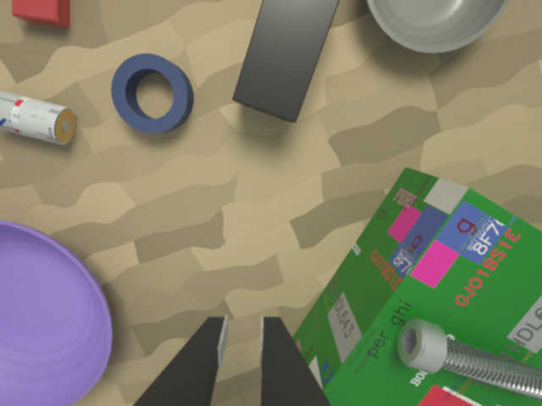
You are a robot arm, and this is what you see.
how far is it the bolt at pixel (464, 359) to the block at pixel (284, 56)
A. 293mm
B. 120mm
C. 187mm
C
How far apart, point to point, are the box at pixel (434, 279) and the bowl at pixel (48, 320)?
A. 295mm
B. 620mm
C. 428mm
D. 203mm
A
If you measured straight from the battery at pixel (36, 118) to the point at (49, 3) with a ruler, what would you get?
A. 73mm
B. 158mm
A
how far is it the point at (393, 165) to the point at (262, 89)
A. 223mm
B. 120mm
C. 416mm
B
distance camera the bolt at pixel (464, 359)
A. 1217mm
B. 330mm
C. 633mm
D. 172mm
D
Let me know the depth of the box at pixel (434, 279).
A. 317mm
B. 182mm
B
